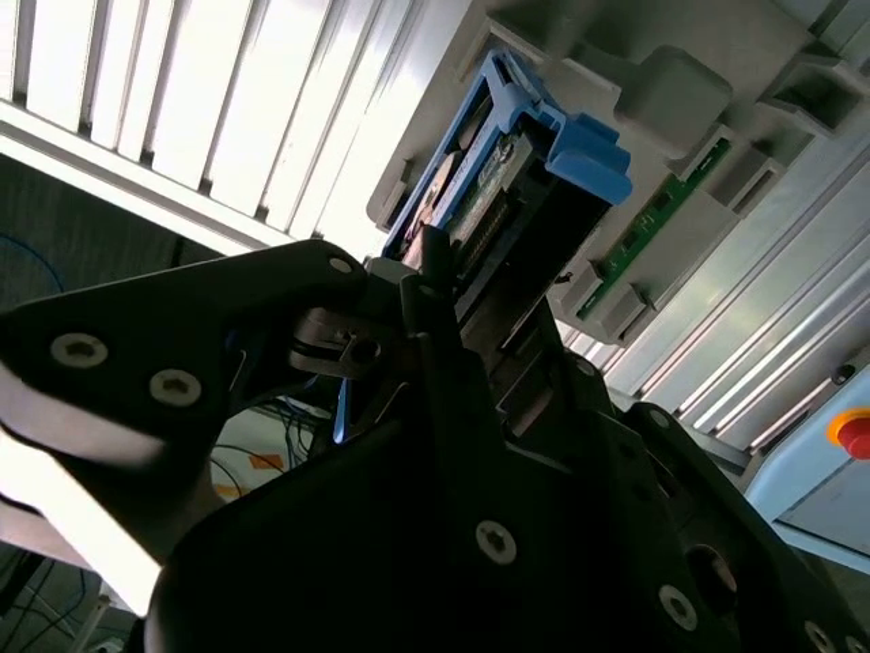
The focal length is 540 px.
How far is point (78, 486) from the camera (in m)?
0.064
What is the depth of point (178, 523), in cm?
6.6
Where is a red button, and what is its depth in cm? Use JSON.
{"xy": [853, 434], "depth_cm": 37.3}
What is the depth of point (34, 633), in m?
1.937
